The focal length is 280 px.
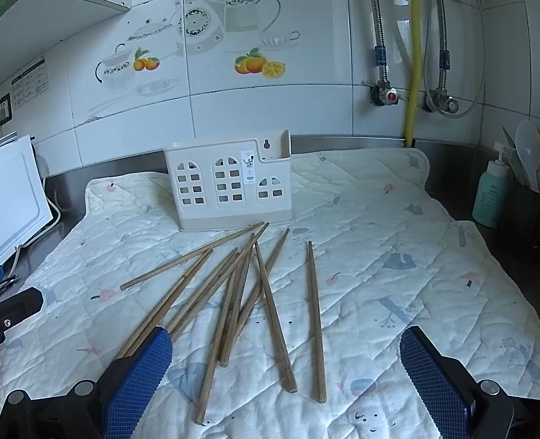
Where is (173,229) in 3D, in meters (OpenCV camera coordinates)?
(-0.167, 0.014, 0.467)

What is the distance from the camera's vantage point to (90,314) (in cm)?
28.3

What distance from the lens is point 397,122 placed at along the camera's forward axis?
0.530 metres

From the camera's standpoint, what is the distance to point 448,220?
41.8 cm

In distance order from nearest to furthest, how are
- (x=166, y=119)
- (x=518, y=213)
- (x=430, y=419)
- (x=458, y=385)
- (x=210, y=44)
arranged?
(x=458, y=385), (x=430, y=419), (x=518, y=213), (x=210, y=44), (x=166, y=119)

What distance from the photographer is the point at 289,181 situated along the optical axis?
0.431m

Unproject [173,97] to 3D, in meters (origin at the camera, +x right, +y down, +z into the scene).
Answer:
(-0.206, -0.262, 0.536)

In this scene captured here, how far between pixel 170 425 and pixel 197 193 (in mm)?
331

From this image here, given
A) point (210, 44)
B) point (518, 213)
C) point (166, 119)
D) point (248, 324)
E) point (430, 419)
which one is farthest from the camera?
point (166, 119)

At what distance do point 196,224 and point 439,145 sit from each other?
0.519 meters

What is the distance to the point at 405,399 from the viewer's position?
167 mm

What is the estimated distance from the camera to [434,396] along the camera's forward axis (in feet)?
0.213

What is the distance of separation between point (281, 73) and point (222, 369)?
20.30 inches

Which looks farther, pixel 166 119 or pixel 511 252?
pixel 166 119

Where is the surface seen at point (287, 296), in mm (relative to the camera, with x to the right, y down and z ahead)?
(19, 84, 297)

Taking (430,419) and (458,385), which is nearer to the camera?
(458,385)

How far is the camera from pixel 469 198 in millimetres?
526

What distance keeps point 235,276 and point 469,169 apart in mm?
574

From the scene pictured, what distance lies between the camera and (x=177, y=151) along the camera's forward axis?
398 millimetres

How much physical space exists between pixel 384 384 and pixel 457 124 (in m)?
0.582

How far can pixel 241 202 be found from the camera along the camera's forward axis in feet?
1.426

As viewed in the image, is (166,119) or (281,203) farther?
(166,119)

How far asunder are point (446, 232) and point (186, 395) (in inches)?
16.34
